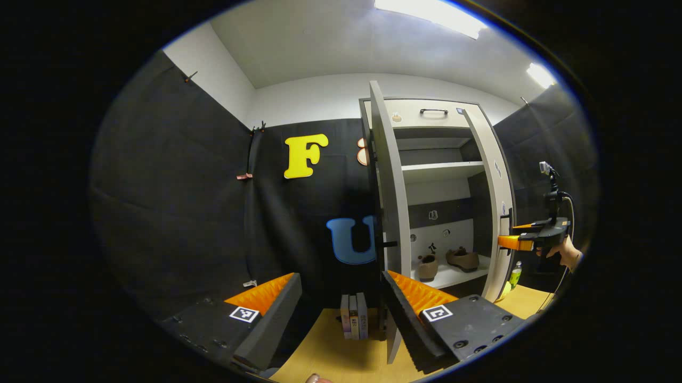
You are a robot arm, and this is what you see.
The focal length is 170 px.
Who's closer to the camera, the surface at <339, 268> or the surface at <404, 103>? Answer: The surface at <404, 103>.
